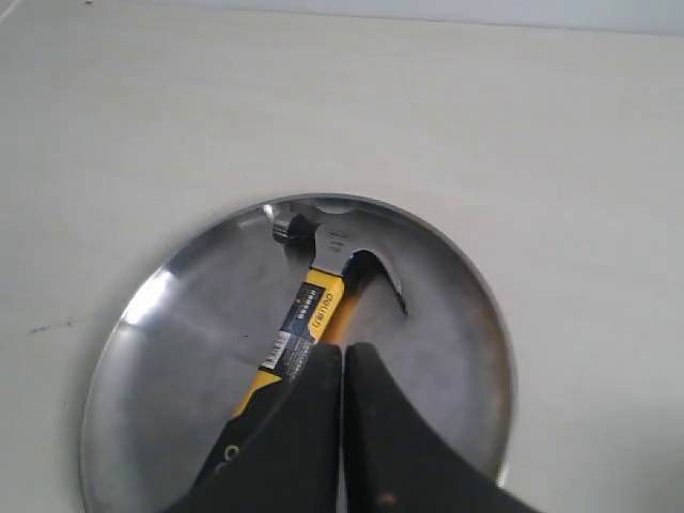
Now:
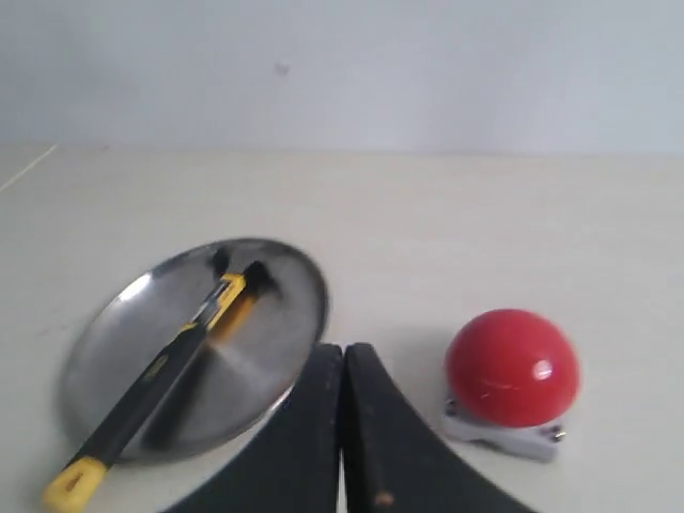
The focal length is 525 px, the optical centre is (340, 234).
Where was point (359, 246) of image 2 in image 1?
[525, 216]
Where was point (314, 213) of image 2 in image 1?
[433, 142]
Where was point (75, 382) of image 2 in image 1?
[90, 455]
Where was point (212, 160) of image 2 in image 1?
[250, 31]
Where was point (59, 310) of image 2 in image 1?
[54, 302]
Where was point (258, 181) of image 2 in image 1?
[328, 73]
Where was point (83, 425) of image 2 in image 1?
out of view
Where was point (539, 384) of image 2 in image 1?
out of view
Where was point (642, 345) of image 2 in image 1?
out of view
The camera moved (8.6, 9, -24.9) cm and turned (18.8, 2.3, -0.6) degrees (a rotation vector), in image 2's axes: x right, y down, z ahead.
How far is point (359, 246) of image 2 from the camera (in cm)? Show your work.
In image 1: (525, 216)
Lens distortion: small
With the camera's turn undone = (525, 216) rotated by (-18.8, -2.3, 0.6) degrees = (508, 394)
Shift in x = 508 − 359 = 149 px
Pixels from centre = 508 − 340 = 168 px
Depth = (focal length × move right − pixels from centre × move ahead) ÷ shift = (525 × 8.6 − 168 × (-24.9)) ÷ 149 = (4515 − (-4183.2)) ÷ 149 = 8698.2 ÷ 149 = 58.4 cm
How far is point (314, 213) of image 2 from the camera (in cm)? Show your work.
In image 1: (433, 142)
Lens distortion: small
With the camera's turn undone = (433, 142) rotated by (-18.8, -2.3, 0.6) degrees = (411, 317)
Shift in y = 317 − 213 = 104 px
Pixels from centre = 317 − 234 = 83 px
Depth = (focal length × move down − pixels from centre × move ahead) ÷ shift = (525 × 9 − 83 × (-24.9)) ÷ 104 = (4725 − (-2066.7)) ÷ 104 = 6791.7 ÷ 104 = 65.3 cm
